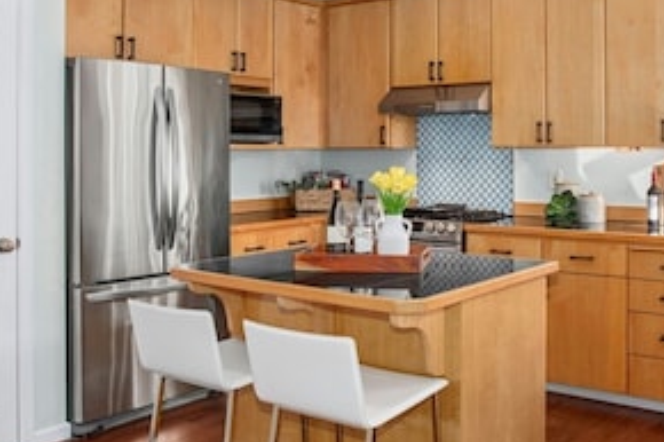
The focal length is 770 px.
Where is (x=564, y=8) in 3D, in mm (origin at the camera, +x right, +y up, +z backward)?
(1350, 1234, -4309)

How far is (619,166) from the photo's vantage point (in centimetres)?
444

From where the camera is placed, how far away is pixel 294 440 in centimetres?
289

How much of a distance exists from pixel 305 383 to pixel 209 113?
2.41 metres

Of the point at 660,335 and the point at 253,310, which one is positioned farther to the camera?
the point at 660,335

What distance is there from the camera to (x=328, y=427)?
2775mm

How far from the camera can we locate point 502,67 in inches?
181

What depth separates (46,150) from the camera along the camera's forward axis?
369cm

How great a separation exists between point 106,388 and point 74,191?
96 centimetres

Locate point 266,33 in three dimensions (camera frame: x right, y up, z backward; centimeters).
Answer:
(-41, 123, -509)

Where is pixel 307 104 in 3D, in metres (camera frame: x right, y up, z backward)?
(-0.15, 0.82, -5.44)

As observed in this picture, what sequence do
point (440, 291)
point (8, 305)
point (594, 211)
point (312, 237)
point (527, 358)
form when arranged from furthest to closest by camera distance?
1. point (312, 237)
2. point (594, 211)
3. point (8, 305)
4. point (527, 358)
5. point (440, 291)

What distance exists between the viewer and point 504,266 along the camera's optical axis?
2.65 meters

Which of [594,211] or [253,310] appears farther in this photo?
[594,211]

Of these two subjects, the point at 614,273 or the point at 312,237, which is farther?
the point at 312,237

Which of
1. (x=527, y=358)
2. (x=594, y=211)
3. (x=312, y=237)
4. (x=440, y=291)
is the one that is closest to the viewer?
(x=440, y=291)

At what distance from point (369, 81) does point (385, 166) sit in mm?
661

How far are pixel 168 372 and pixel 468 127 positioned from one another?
3.14m

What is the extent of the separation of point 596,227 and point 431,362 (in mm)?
2241

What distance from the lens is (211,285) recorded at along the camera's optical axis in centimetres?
271

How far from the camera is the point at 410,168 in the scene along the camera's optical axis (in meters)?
5.47

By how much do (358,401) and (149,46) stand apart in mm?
2996

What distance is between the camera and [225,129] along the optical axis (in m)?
4.36
